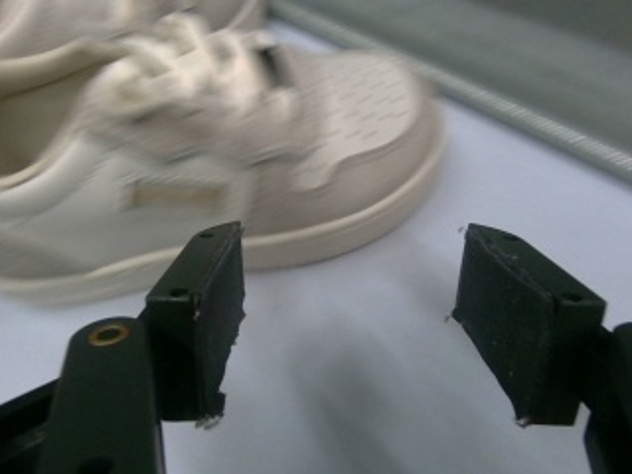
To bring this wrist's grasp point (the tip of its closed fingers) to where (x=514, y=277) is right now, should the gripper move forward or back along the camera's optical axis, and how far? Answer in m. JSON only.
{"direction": "back", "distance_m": 0.034}

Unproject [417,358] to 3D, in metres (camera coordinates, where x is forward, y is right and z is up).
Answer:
(0.127, 0.030, -0.036)

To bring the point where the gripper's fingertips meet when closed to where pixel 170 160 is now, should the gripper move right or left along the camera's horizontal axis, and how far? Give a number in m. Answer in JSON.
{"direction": "left", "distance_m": 0.047}

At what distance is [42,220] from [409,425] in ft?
0.380

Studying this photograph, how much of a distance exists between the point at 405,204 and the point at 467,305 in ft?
0.193

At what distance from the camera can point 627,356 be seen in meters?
0.061

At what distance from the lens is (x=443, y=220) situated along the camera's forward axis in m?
0.152

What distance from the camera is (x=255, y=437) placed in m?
0.116

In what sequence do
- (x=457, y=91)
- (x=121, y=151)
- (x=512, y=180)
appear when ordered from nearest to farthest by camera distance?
(x=121, y=151), (x=512, y=180), (x=457, y=91)

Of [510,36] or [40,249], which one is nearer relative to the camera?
[40,249]

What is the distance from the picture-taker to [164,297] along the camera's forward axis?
0.067m

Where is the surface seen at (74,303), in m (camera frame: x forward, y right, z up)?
(0.139, -0.079, -0.022)

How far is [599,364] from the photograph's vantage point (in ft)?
0.213

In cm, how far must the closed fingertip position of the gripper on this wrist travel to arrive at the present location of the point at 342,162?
3.7

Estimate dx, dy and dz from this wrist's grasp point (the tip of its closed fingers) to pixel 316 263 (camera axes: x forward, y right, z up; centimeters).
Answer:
(3.2, -0.7, -0.3)

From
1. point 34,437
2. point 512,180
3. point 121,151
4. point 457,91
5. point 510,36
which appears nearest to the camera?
point 34,437

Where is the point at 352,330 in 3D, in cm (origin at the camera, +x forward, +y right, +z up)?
(13.2, 1.1, -2.9)

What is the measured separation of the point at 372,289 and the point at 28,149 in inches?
4.65

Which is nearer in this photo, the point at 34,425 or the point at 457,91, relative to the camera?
the point at 34,425

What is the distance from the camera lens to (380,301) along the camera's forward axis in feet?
0.450

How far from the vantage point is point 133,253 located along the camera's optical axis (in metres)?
0.123

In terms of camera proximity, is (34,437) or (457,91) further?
(457,91)

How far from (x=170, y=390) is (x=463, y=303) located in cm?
6.4

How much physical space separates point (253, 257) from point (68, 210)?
0.055 m

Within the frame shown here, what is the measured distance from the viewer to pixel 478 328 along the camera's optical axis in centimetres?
9.1

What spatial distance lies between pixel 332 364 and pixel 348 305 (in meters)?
0.020

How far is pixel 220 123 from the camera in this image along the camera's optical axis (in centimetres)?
11.9
